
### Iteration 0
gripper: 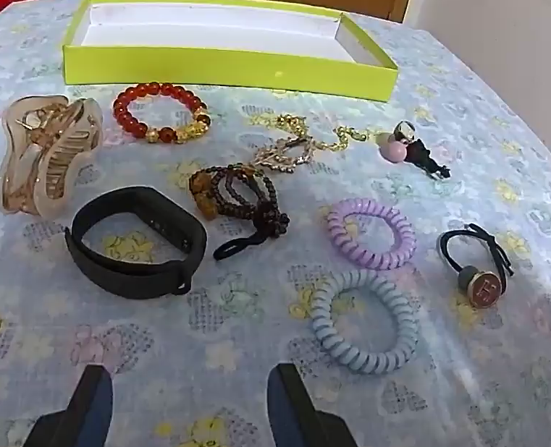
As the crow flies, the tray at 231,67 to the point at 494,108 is 0.315 metres.

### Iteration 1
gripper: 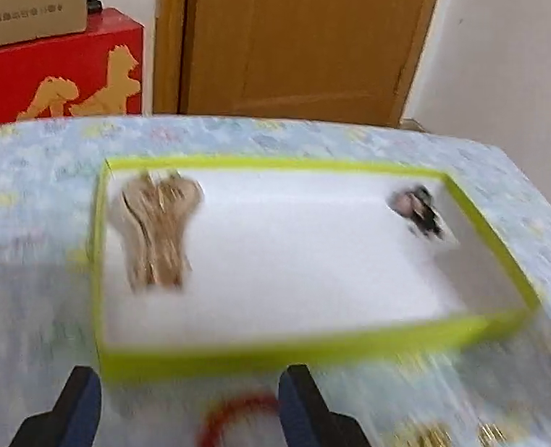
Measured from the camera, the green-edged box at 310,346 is 0.209 metres away.
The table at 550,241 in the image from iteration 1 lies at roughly 0.399 metres from the camera.

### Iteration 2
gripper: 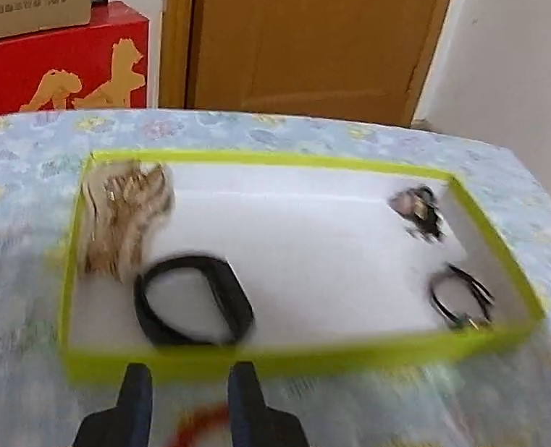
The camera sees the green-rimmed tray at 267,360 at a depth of 0.191 metres.
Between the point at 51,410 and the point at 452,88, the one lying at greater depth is the point at 452,88.
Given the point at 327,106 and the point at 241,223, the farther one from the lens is the point at 327,106.
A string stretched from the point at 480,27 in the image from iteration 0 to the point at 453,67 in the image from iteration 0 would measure 1.039 metres.

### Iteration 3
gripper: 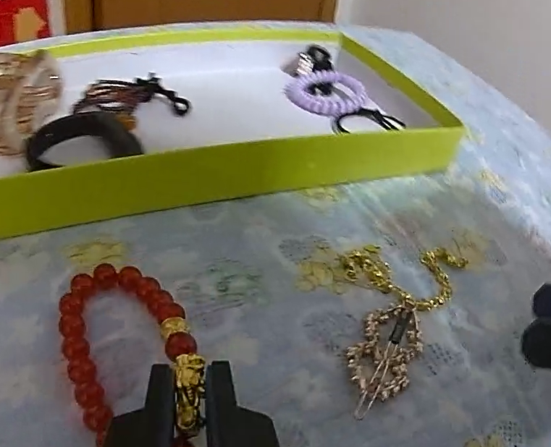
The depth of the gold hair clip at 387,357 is 0.160 metres.

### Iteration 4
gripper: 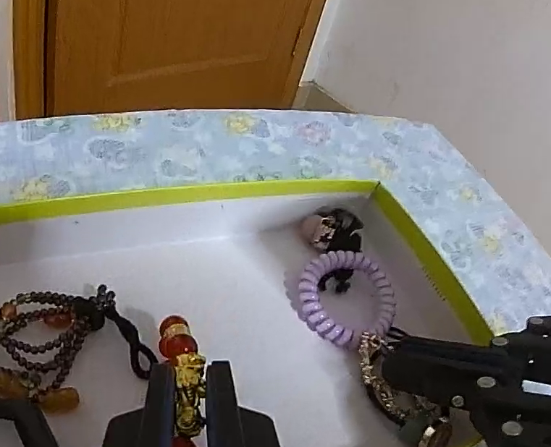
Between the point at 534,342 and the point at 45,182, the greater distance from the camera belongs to the point at 45,182.
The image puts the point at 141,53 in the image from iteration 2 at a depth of 0.727 metres.
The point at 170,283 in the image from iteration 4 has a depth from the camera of 0.199 metres.
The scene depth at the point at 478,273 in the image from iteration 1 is 0.325 metres.
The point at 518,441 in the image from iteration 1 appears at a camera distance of 0.219 metres.
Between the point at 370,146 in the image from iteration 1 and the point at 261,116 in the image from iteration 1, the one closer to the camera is the point at 370,146 in the image from iteration 1.
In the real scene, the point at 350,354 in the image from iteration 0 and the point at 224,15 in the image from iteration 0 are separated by 0.390 metres, point to point.
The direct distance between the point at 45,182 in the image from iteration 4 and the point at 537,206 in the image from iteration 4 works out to 1.254 metres.
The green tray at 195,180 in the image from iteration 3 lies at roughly 0.194 metres from the camera.
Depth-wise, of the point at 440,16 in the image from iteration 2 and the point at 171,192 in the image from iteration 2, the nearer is the point at 171,192 in the image from iteration 2.
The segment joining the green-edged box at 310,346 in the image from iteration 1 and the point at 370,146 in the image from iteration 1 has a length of 0.284 metres.
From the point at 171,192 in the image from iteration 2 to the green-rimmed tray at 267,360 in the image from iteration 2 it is 0.139 metres.
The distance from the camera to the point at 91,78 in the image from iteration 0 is 0.313 metres.
